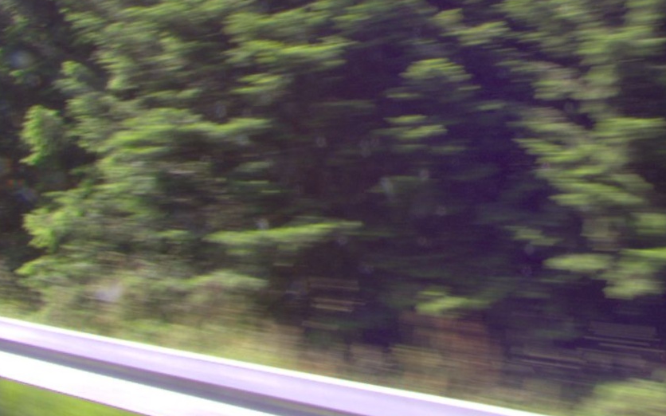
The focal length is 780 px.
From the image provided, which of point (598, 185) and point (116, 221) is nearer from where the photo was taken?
point (598, 185)

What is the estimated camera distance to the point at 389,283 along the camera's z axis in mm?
10755

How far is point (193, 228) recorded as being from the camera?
1170 centimetres

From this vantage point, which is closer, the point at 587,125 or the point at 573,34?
the point at 573,34

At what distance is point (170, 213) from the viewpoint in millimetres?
11608

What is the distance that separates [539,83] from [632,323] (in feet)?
11.0

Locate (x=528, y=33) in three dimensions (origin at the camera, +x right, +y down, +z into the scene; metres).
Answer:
(3.14, -2.71, 12.24)

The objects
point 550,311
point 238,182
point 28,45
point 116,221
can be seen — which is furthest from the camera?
point 28,45

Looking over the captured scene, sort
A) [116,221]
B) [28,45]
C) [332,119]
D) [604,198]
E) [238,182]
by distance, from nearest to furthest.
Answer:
1. [604,198]
2. [332,119]
3. [238,182]
4. [116,221]
5. [28,45]

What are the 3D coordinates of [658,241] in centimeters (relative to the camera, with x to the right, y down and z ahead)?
(372, 40, 850)

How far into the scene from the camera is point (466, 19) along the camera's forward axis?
11.5 metres

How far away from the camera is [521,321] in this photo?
1000 centimetres

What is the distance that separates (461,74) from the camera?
11.5 meters

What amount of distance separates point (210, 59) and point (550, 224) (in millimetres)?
5137

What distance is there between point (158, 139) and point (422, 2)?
413cm

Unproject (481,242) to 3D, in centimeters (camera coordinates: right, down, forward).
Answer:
(215, 49, 1120)

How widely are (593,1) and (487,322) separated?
4.44 meters

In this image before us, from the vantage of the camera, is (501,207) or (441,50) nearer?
(501,207)

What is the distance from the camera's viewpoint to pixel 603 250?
370 inches

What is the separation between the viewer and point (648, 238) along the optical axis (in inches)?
327

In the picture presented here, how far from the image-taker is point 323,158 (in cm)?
1146

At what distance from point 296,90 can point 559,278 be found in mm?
4188

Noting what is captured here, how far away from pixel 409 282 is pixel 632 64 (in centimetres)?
398
